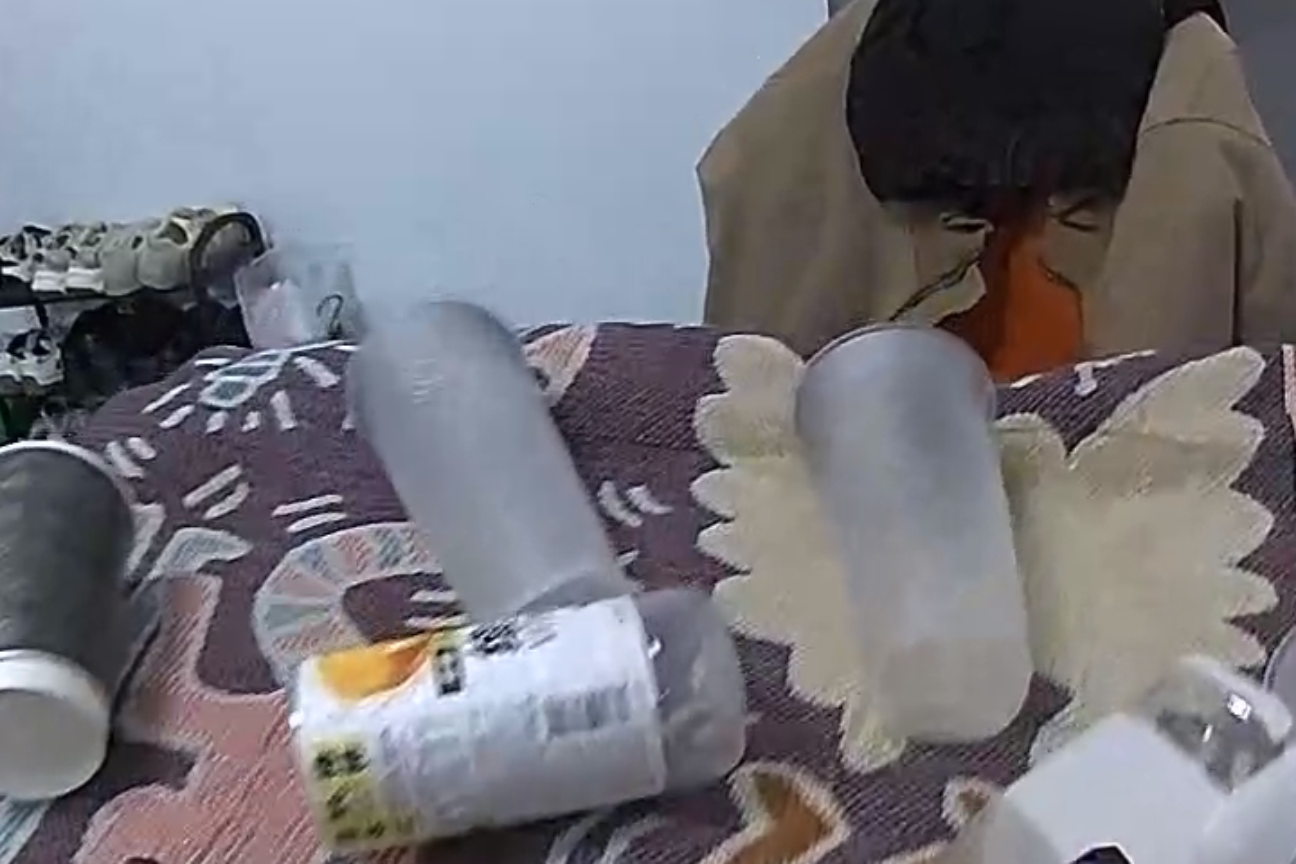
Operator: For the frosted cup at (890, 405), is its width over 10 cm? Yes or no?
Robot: No.
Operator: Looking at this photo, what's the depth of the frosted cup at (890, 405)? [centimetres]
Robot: 40.1 cm.
